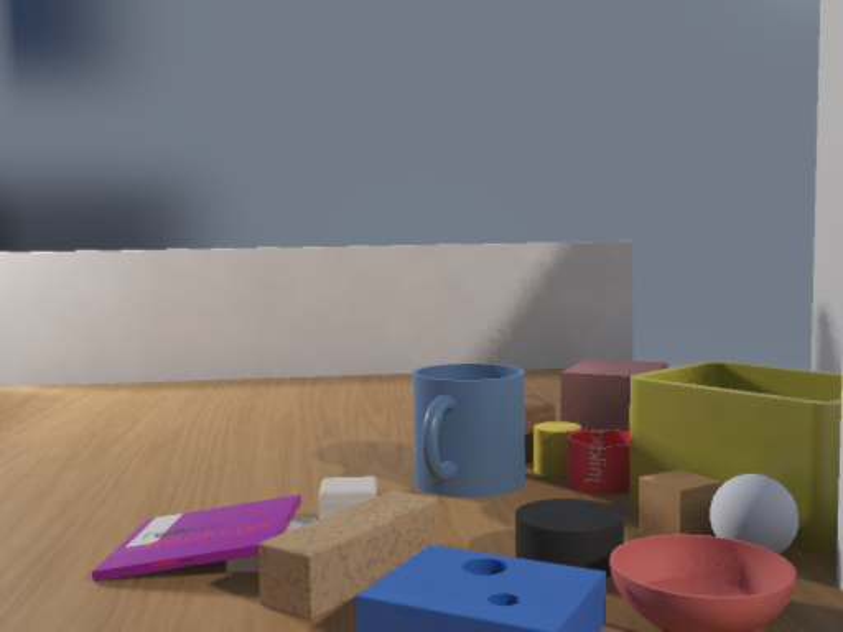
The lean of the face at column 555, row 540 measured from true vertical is 0 degrees.
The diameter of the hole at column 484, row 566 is 2.0cm.
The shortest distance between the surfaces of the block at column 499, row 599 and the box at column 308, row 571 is 2.5cm.
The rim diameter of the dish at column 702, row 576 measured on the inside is 7.5cm.
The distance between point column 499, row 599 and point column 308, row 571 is 8.6cm.
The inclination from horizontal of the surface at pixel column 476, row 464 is 90 degrees.
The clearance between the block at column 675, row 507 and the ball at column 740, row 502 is 0.9cm.
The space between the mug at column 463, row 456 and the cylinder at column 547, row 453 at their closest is 1.4cm.
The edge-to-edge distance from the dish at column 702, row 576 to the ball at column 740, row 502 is 2.3cm.
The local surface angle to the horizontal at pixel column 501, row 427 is 90 degrees.
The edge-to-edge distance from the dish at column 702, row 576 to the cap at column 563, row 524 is 1.5cm.
